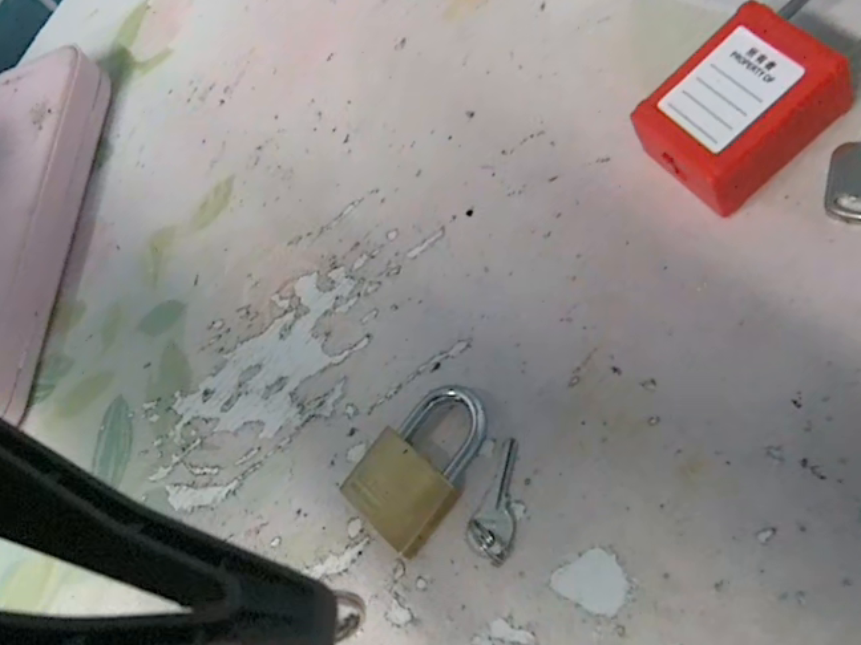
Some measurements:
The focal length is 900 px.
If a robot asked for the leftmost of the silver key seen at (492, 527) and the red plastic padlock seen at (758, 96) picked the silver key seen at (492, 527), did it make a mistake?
no
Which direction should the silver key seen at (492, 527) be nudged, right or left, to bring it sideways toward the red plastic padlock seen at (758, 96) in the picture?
right
